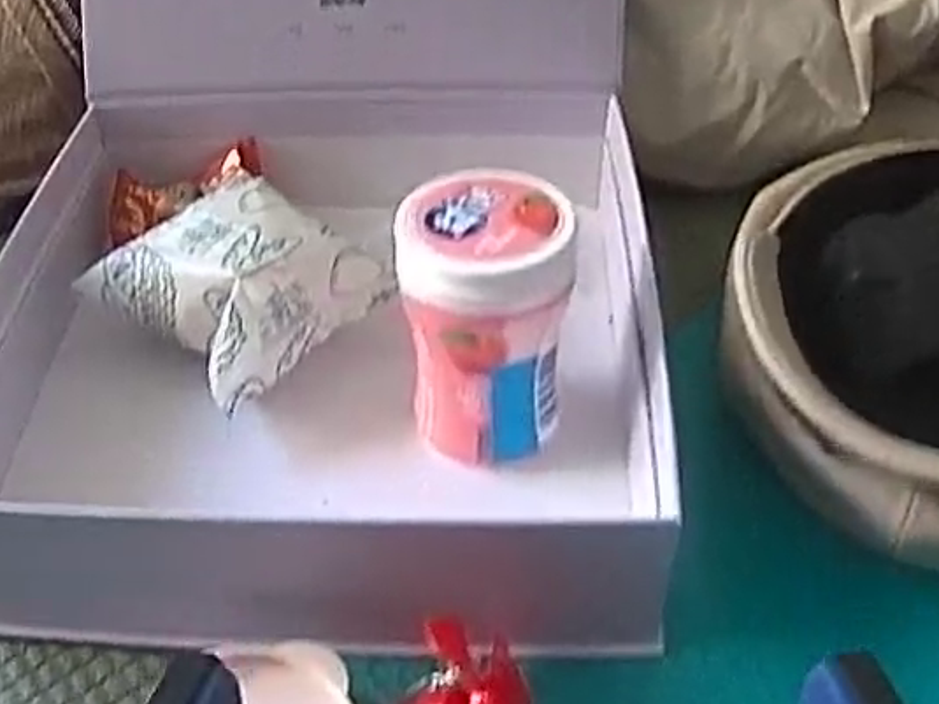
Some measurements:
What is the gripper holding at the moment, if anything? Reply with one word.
Nothing

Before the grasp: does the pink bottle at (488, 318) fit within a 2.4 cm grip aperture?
no

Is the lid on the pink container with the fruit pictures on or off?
The lid is on, so the container is shut.

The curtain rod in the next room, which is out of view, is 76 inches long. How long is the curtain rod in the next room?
The curtain rod is 76 inches long.

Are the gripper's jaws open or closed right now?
The gripper is open, with its two jaws spread wide apart.

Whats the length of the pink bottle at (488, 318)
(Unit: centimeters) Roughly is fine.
approximately 9 cm

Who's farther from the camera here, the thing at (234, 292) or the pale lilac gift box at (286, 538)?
the thing at (234, 292)

